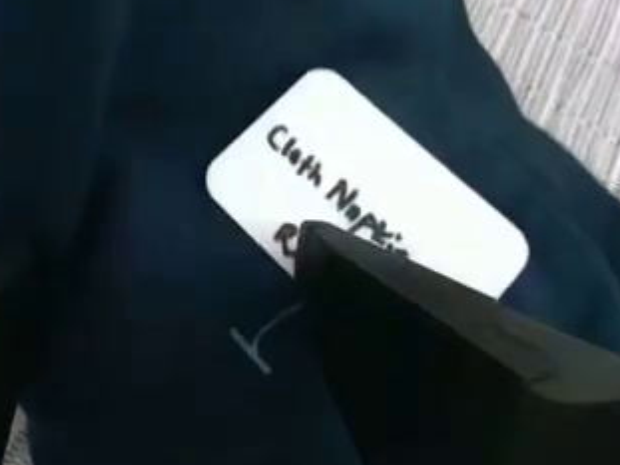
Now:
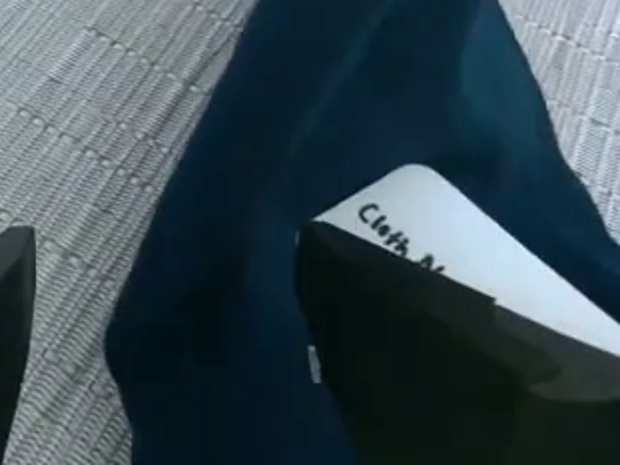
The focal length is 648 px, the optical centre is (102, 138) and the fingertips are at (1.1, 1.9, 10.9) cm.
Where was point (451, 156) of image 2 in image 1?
[351, 54]
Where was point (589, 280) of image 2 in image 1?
[506, 196]
